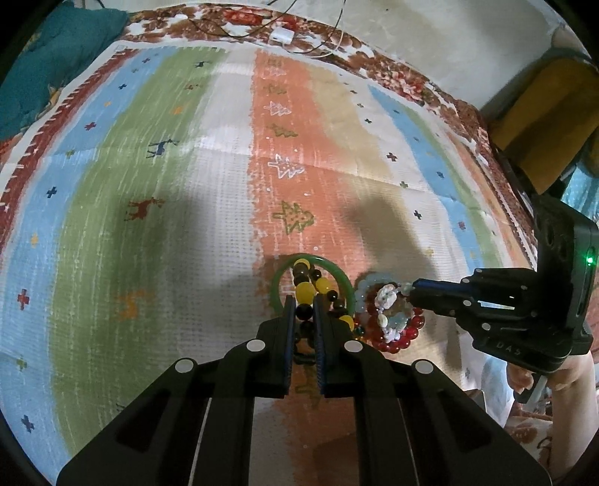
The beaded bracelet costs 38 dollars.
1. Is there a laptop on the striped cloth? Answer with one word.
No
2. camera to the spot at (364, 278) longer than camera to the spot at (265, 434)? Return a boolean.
true
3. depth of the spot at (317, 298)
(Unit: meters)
0.119 meters
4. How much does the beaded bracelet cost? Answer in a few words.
38 dollars
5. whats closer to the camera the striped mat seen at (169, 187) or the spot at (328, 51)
the striped mat seen at (169, 187)
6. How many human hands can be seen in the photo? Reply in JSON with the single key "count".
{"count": 1}
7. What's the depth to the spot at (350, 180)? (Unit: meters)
0.280 meters
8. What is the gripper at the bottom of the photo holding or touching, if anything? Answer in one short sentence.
It seems to be holding a string of black and yellow beads.
